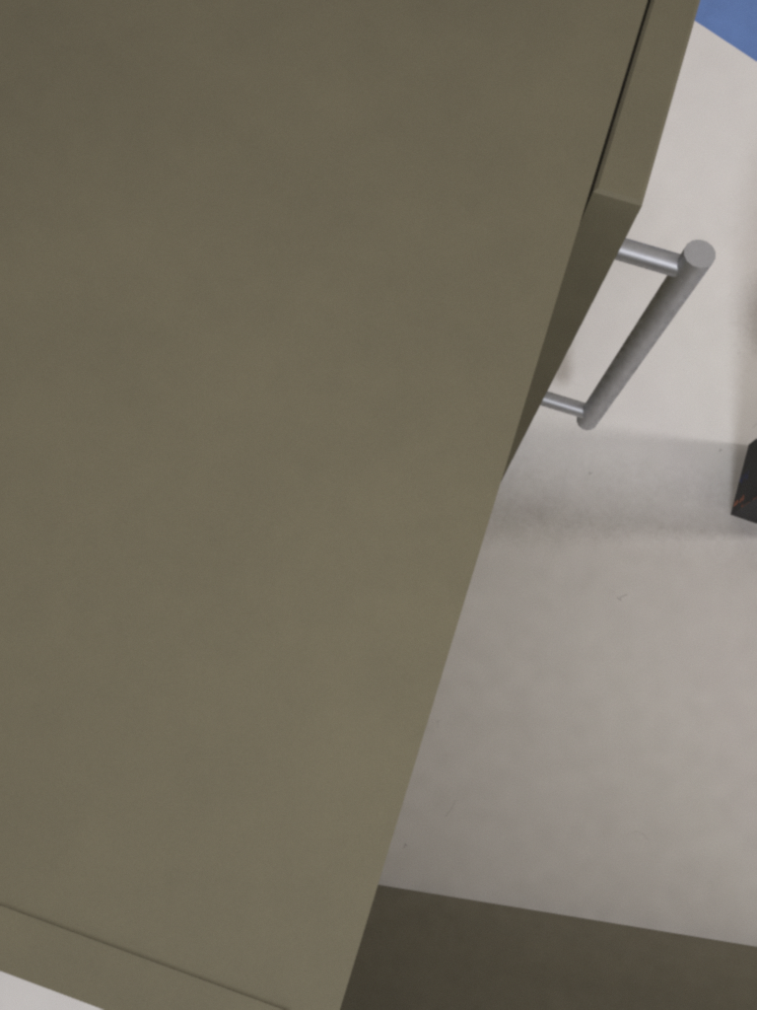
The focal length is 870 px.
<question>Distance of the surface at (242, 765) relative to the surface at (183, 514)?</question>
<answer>Around 62 millimetres.</answer>
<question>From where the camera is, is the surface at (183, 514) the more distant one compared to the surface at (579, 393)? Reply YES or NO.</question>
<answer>NO</answer>
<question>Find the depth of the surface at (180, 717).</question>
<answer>Around 201 millimetres.</answer>
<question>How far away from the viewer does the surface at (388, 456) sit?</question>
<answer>Close to 219 millimetres.</answer>
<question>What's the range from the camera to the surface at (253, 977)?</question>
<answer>Looks like 186 millimetres.</answer>
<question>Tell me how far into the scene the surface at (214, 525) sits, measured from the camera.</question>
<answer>Somewhere near 213 millimetres.</answer>
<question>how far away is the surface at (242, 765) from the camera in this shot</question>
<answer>198 millimetres from the camera.</answer>
